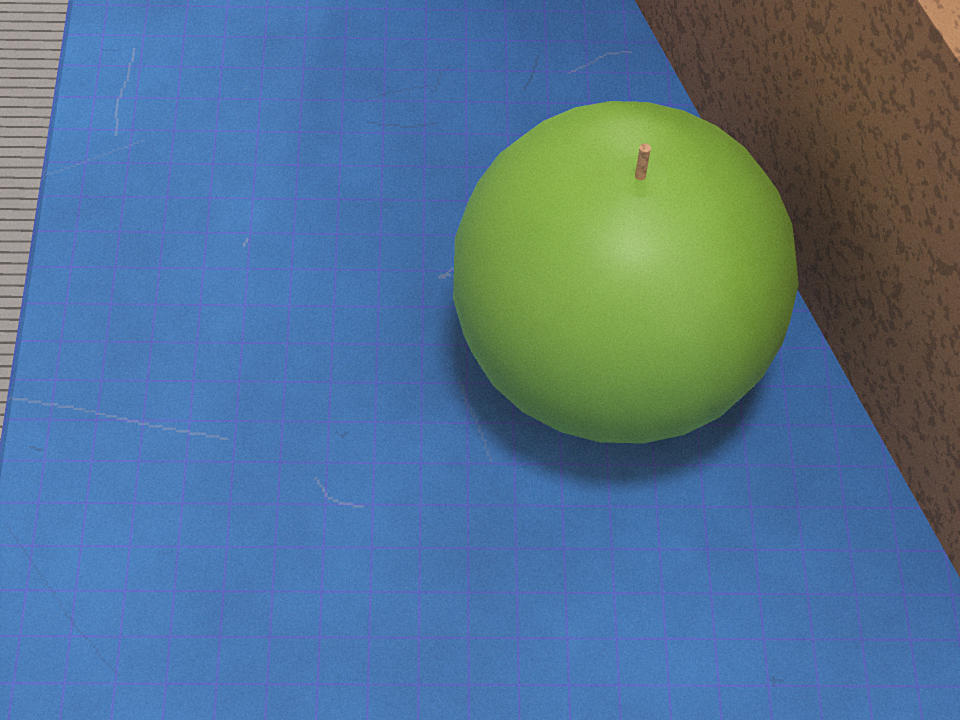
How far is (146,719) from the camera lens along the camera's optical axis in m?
0.410

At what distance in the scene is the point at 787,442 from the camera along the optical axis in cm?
45.3

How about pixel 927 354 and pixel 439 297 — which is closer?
pixel 927 354

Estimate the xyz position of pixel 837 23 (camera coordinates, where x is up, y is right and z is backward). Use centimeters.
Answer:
(7.8, 8.3, -41.0)

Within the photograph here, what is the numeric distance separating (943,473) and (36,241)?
0.245m

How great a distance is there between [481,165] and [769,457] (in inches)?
4.64

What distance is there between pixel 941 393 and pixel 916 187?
0.051 metres

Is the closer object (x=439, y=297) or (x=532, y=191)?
(x=532, y=191)

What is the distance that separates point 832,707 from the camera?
416mm

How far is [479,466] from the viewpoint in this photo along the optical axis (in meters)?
0.447

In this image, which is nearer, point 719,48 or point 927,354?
point 927,354

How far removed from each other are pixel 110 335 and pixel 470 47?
0.139 meters

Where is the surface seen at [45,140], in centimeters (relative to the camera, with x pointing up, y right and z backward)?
(19.7, -39.0, -159.0)

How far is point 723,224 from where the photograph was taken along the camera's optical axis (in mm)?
398

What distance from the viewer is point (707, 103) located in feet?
1.643

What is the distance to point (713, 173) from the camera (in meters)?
0.404

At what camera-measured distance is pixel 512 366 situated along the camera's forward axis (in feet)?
1.347

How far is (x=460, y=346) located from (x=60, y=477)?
0.107m

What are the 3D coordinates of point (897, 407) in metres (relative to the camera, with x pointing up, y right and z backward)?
(-0.012, 0.104, -0.440)

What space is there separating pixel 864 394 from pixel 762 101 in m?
0.081

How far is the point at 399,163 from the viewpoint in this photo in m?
0.497
